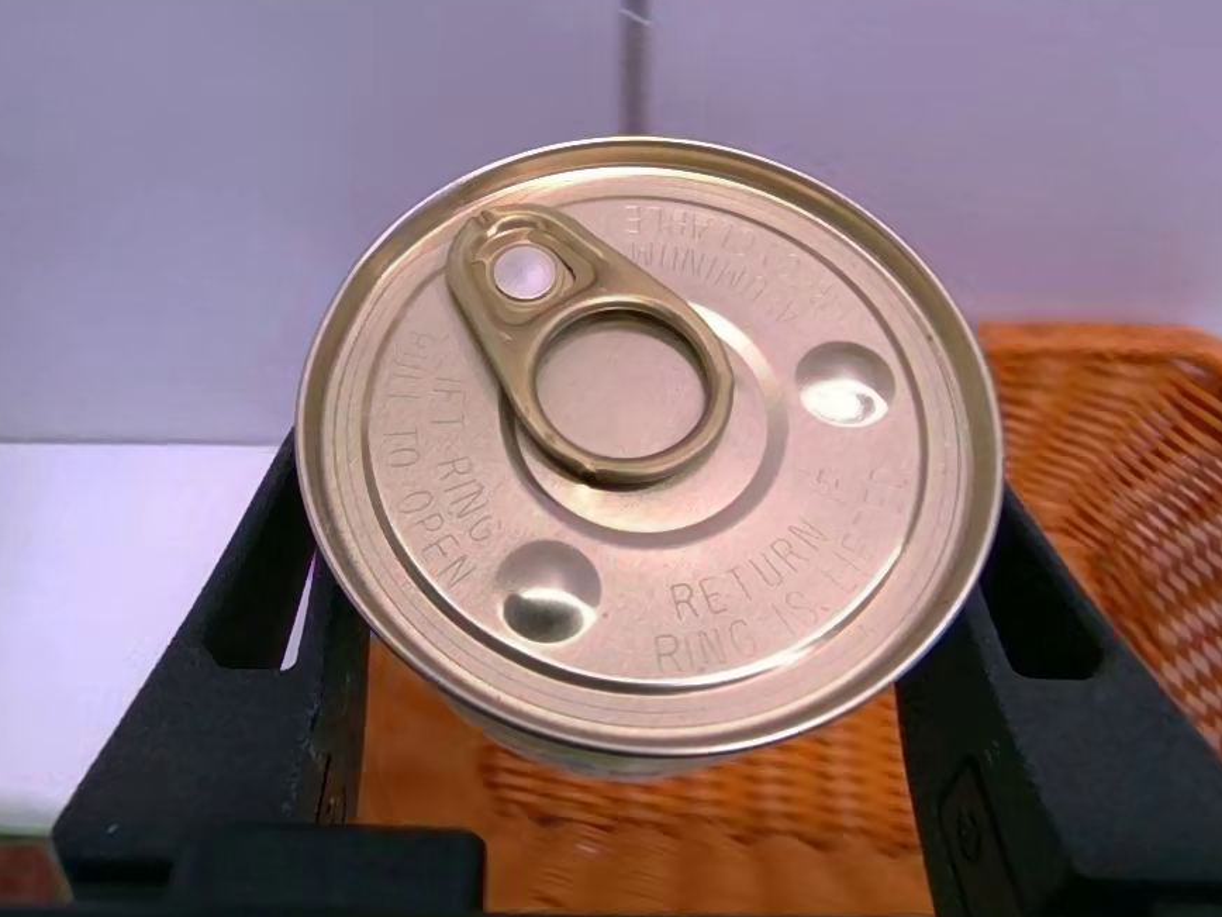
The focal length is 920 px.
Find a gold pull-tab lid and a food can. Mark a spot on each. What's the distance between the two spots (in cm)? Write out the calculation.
Gold pull-tab lid: at (524, 293), depth ≈ 9.5 cm
Food can: at (649, 441), depth ≈ 8.8 cm
Gap across the image ≈ 1.9 cm
Depth gap = 9.5 - 8.8 = 0.7 cm
Total distance = √(gap across the image² + depth gap²) = √(1.9² + 0.7²) = 2.0 cm
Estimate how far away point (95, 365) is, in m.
0.37
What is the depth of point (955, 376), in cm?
9.3
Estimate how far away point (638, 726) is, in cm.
7.7
